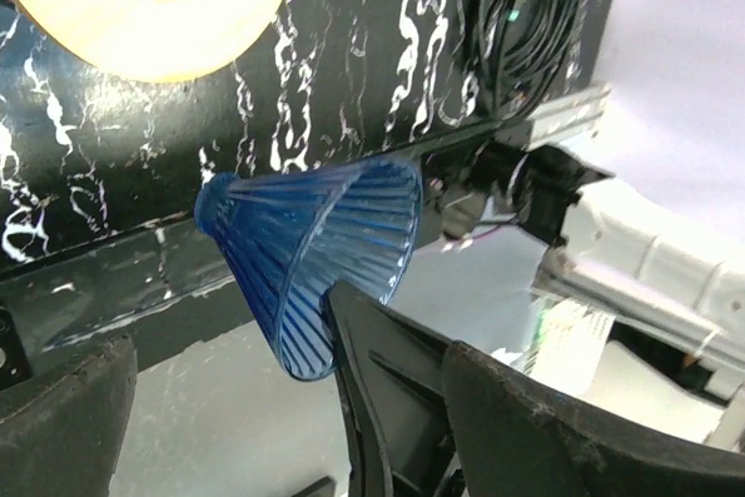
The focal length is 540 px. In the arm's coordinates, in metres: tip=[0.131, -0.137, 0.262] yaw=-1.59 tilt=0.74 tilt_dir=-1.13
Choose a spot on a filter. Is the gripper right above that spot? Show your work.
Filter: at (311, 229)
Where the gripper would land: (19, 130)
Error right in the picture ~ 0.033 m
Error up in the picture ~ 0.013 m, after correcting for the viewing angle (in raw pixels, the point is below the landing spot)
Picture right, in the arm's axes = (cos(yaw), sin(yaw)) = (cos(-1.59), sin(-1.59)) = (-0.019, -1.000)
Picture up, in the arm's axes = (-sin(yaw), cos(yaw)) = (1.000, -0.019)
Move = error right * picture right + error up * picture up = 0.033 * (-0.019, -1.000) + 0.013 * (1.000, -0.019) = (0.012, -0.033) m
Goal = tip + move = (0.131, -0.137) + (0.012, -0.033) = (0.143, -0.170) m
Length of the move = sqrt(0.012**2 + (-0.033)**2) = 0.035 m
Lined up (within 0.02 m)? 0.035 >= 0.02, so no
